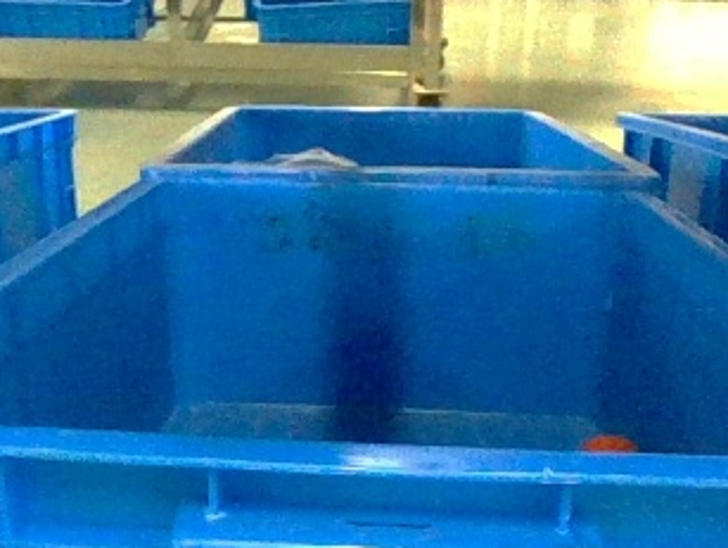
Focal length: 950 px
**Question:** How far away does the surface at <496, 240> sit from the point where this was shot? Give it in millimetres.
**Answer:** about 632 millimetres

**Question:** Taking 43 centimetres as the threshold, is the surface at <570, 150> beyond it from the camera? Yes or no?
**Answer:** yes

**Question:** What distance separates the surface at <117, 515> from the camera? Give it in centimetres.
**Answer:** about 22.6 centimetres

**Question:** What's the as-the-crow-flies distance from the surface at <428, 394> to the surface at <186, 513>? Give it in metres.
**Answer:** about 0.438 metres

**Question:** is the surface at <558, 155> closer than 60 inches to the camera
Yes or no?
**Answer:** yes

